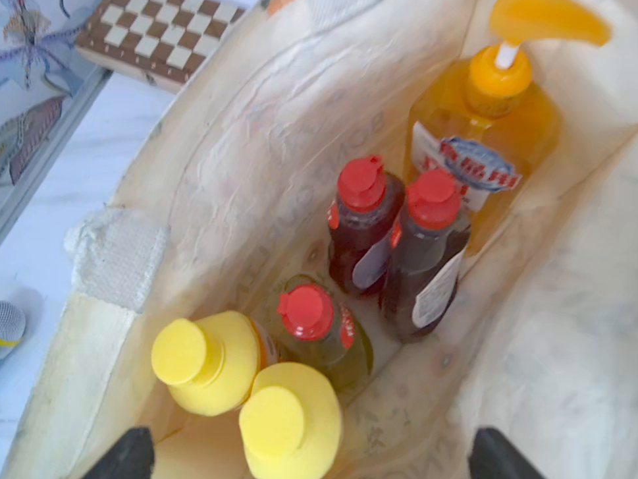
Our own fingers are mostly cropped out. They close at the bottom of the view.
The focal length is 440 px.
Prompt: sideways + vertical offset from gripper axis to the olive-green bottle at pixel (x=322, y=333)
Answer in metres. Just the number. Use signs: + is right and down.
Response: (0.006, 0.083)

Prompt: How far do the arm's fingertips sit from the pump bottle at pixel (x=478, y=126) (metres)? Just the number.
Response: 0.228

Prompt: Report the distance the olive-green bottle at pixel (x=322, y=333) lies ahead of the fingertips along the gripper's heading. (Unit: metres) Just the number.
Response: 0.129

